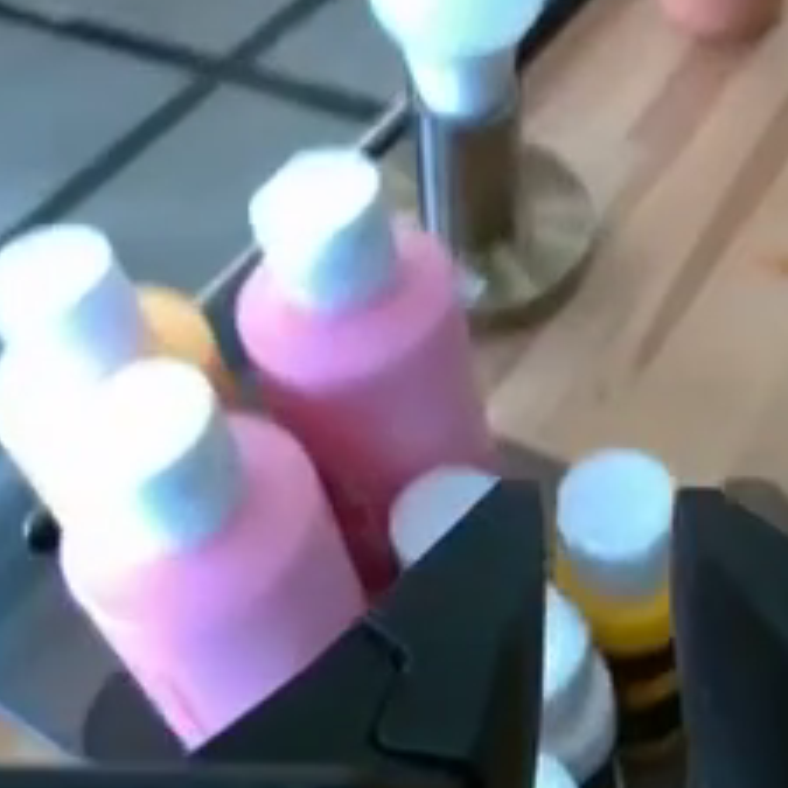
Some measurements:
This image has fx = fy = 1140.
The distance from the camera to the pink bottle at column 208, row 572 is 7.9 inches.
For the white cap at column 316, row 204, the width is 1.1 inches.
